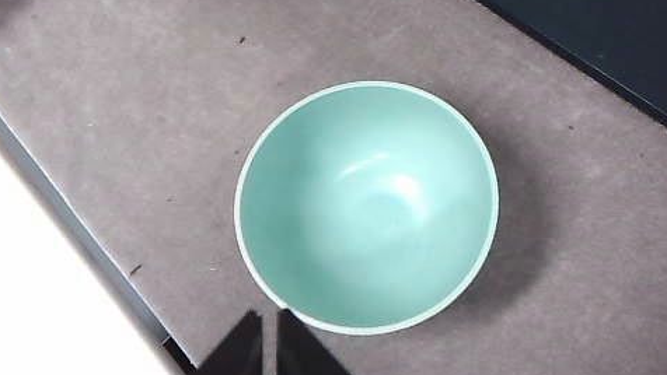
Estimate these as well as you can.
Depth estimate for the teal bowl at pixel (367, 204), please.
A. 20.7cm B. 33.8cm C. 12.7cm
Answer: B
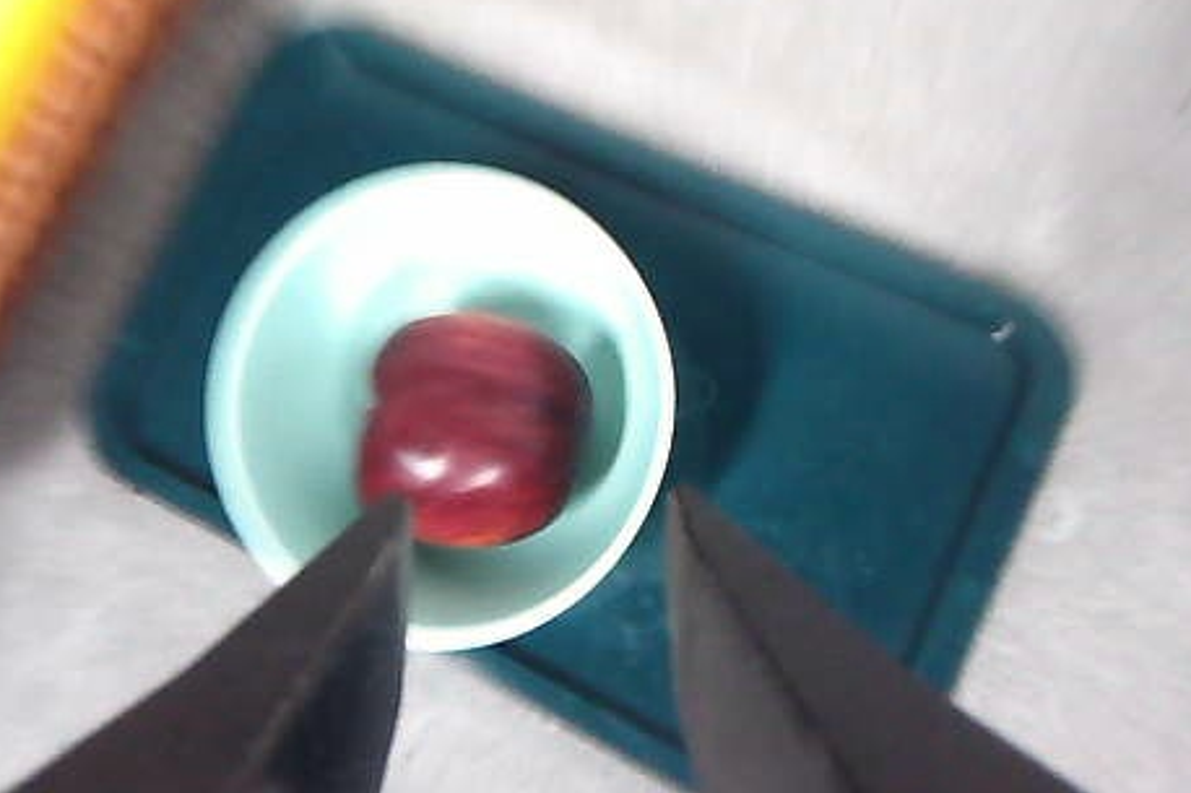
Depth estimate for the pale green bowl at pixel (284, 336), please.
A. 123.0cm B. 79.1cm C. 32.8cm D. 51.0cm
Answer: C
